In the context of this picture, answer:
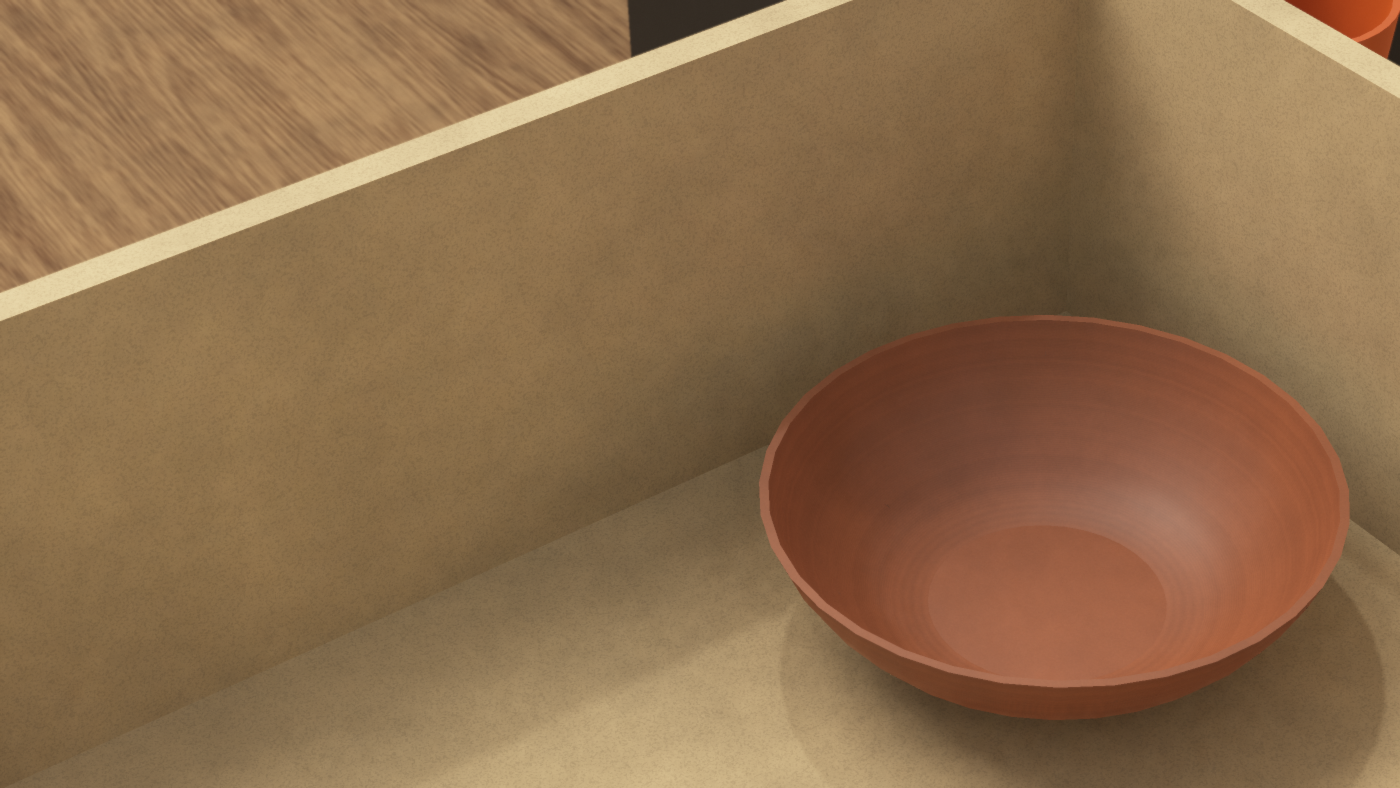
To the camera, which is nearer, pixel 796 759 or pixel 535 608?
pixel 796 759

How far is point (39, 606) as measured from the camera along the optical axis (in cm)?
87.6

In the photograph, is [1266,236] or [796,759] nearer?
[796,759]

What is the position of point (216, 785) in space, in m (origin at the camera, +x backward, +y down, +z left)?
(-0.901, 0.123, 0.152)

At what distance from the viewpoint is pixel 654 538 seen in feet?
3.239

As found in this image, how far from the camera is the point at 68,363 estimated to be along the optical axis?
32.98 inches

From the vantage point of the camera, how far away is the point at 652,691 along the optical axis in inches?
36.48

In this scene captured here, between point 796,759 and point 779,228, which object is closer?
point 796,759

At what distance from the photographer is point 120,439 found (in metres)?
0.862

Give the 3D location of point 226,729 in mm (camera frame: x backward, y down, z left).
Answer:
(-921, 108, 152)

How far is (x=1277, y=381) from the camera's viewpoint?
3.233 ft

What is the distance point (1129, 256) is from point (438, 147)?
28.1 cm

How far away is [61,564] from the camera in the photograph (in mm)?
873

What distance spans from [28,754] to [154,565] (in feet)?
0.241

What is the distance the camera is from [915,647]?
3.049 ft

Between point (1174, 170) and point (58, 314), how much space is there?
1.275 ft

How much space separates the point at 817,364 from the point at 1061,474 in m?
0.096

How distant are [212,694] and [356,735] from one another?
53mm

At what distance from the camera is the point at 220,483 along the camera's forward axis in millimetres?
892

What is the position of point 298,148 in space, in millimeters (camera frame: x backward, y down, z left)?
(-2663, -227, 372)

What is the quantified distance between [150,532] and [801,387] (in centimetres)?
25.0
